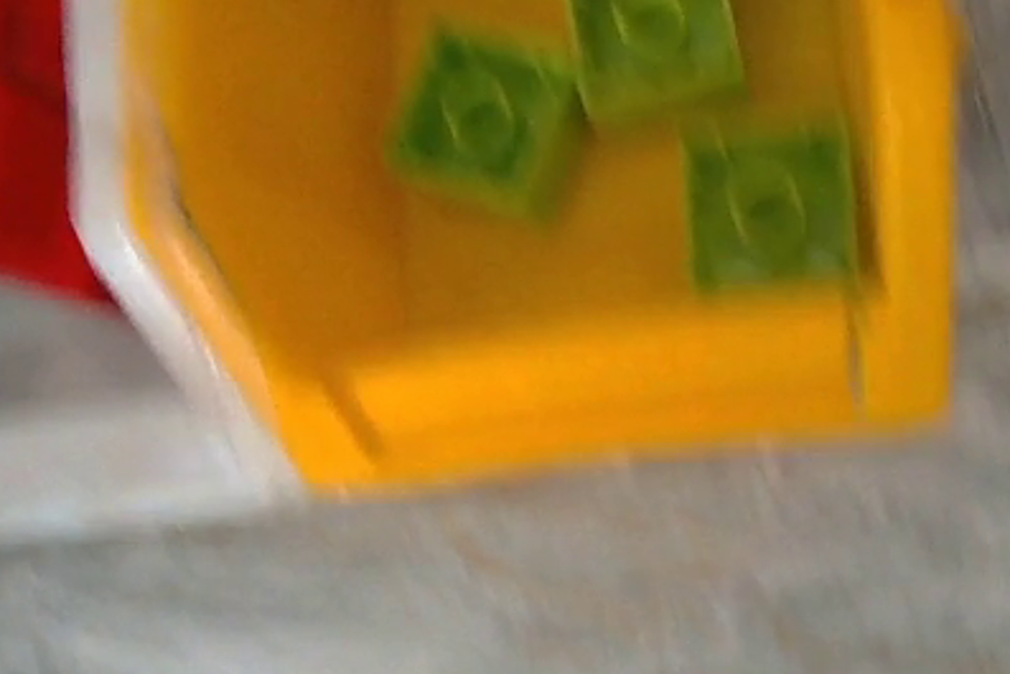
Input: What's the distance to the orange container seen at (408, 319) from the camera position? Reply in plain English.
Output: Around 21.8 cm.
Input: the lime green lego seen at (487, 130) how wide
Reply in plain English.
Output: About 3.4 cm.
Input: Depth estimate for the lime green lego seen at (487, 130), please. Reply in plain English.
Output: 20.1 cm or so.
